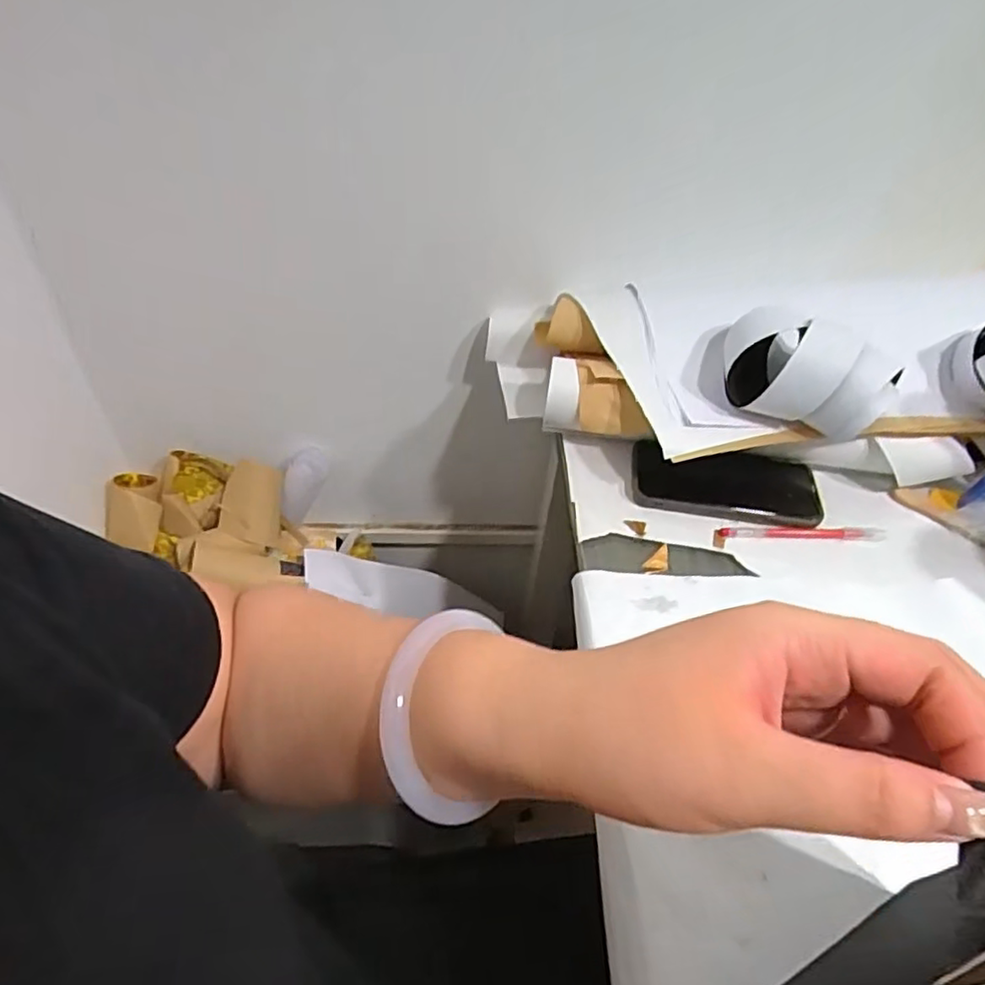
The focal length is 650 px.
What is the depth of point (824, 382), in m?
0.503
